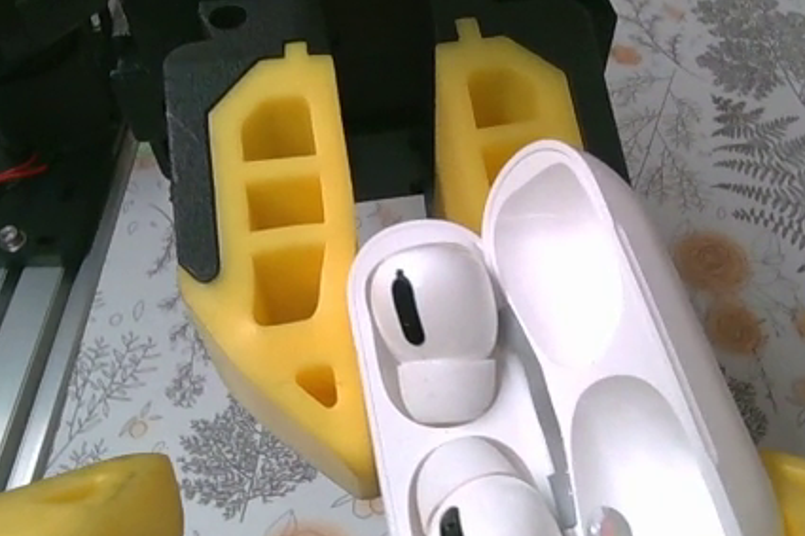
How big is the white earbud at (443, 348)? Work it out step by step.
Actual span ~ 2.2 cm
Endpoints: (418, 246), (462, 421)
Span in pixels = sqrt((462 - 418)**2 + (421 - 246)**2) = 180 px
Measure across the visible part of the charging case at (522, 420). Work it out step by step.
Actual span ~ 4.0 cm
Endpoints: (373, 448), (723, 384)
Span in pixels = sqrt((723 - 373)**2 + (448 - 384)**2) = 356 px
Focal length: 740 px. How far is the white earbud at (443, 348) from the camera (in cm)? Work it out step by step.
Depth = focal length * actual span / span in pixels = 740 * 2.2 / 180 = 9.0 cm
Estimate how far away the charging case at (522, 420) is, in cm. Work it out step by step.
Depth = focal length * actual span / span in pixels = 740 * 4.0 / 356 = 8.3 cm
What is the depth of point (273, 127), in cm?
11.3
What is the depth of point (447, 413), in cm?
8.8
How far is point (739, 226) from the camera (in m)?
0.406
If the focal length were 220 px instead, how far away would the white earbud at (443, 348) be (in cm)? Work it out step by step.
Depth = focal length * actual span / span in pixels = 220 * 2.2 / 180 = 2.7 cm
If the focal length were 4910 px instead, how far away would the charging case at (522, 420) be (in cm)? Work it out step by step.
Depth = focal length * actual span / span in pixels = 4910 * 4.0 / 356 = 55.2 cm
